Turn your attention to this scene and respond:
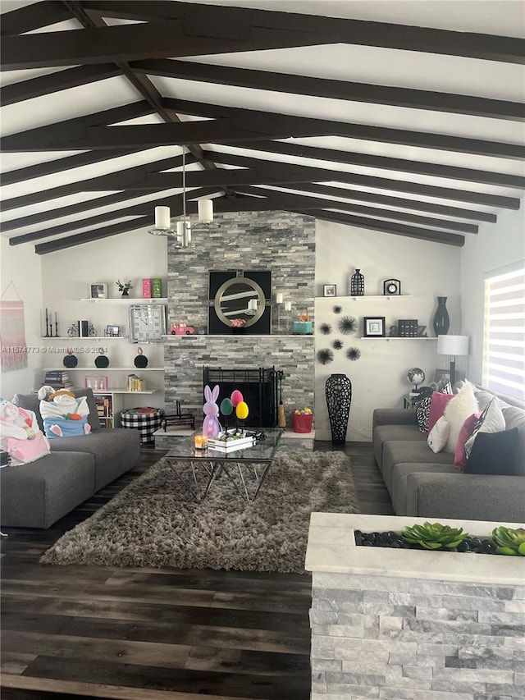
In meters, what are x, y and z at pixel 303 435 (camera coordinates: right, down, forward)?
(0.52, 1.08, 6.62)

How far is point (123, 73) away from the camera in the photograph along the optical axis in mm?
3371

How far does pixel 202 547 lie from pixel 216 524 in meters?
0.37

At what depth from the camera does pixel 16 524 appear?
404cm

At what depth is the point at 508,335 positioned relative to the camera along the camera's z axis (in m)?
5.08

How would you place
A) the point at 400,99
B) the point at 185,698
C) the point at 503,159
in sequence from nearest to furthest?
1. the point at 185,698
2. the point at 400,99
3. the point at 503,159

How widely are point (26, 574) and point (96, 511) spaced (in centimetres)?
104

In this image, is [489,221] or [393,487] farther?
[489,221]

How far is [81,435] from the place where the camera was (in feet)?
17.2

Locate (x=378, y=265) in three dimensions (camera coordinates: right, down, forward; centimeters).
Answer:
(155, -113, 700)

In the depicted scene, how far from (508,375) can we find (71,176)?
4.71 metres

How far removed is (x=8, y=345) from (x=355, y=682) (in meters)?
6.10

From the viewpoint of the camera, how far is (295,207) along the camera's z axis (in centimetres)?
630

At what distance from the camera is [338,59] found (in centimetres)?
296

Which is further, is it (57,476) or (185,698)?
(57,476)

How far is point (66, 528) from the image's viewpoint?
161 inches

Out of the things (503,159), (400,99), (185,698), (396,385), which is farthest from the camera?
(396,385)

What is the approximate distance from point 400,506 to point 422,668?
1950 mm

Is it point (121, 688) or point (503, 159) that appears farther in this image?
point (503, 159)

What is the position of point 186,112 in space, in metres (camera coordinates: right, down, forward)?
(-0.60, -1.89, 4.17)

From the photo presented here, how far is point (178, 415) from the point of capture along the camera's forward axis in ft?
22.6

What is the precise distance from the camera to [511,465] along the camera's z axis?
3488 mm

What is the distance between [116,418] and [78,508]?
2903mm
